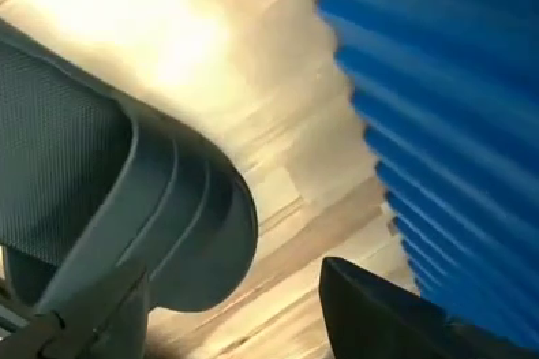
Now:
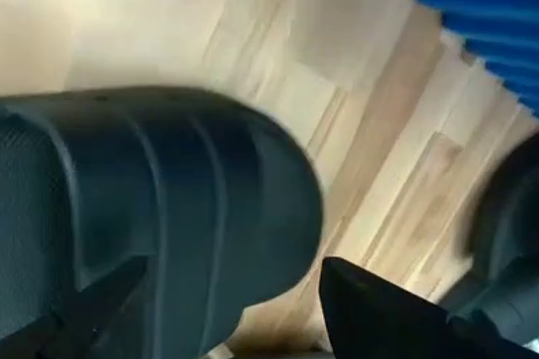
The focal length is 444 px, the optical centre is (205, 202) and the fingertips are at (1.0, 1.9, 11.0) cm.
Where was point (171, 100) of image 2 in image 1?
[199, 142]
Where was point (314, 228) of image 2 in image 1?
[235, 277]
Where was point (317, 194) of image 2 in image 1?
[251, 258]
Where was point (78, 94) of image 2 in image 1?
[146, 109]
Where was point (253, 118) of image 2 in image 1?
[239, 183]
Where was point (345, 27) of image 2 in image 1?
[325, 162]
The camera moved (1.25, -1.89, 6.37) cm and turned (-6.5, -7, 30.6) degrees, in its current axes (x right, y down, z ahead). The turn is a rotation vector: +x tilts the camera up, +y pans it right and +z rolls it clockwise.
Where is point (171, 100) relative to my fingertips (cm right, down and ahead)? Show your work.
Same point in image 1: (199, 142)
Lens distortion: small
With the camera's turn undone = (199, 142) rotated by (6.5, 7, -30.6) degrees = (207, 89)
Shift in x = 207 - 171 = 36 px
Pixels from centre = 207 - 205 = 2 px
Depth = (focal length · move right - pixels from centre · move ahead) / shift = (444 · 1.25 - 2 · 6.37) / 36 = (555 - 12.74) / 36 = 542.26 / 36 = 15.1 cm
Right of the camera = (x - centre x) · depth / focal length = (171 - 205) · 15.1 / 444 = -1.2 cm
Down from the camera = (y - centre y) · depth / focal length = (100 - 202) · 15.1 / 444 = -3.5 cm
From the fingertips = (right, down, depth) - fingertips = (-1.2, -3.5, 15.1) - (1.0, 1.9, 11.0) = (-2.2, -5.4, 4.1) cm
Between the fingers? no
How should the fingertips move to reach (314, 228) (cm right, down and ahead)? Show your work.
Same point in image 1: (235, 277)
Lens distortion: small
With the camera's turn undone = (235, 277) rotated by (6.5, 7, -30.6) degrees = (309, 189)
Shift in y = 189 - 228 = -39 px
Pixels from centre = 189 - 202 = -13 px
Depth = (focal length · move down - pixels from centre · move ahead) / shift = (444 · (-1.89) - (-13) · 6.37) / (-39) = (-839.16 - (-82.81)) / (-39) = -756.35 / (-39) = 19.4 cm
Right of the camera = (x - centre x) · depth / focal length = (314 - 205) · 19.4 / 444 = 4.8 cm
Down from the camera = (y - centre y) · depth / focal length = (228 - 202) · 19.4 / 444 = 1.1 cm
From the fingertips = (right, down, depth) - fingertips = (4.8, 1.1, 19.4) - (1.0, 1.9, 11.0) = (3.8, -0.8, 8.4) cm
Between the fingers? no
